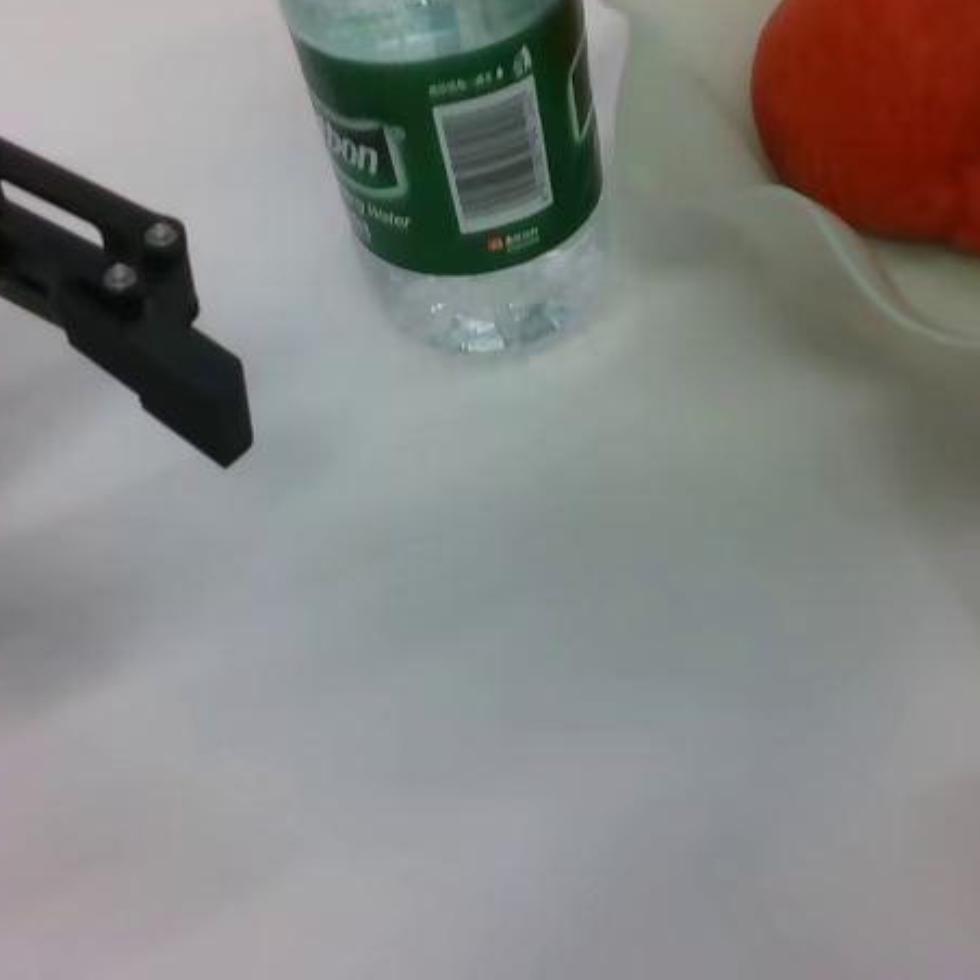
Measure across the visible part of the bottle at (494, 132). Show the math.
Real span: about 5.6 cm
Endpoints: (329, 151), (594, 121)
Span in pixels = sqrt((594 - 329)^2 + (151 - 121)^2) = 267 px
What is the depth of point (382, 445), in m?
0.296
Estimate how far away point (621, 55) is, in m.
0.386
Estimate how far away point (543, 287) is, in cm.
29.6
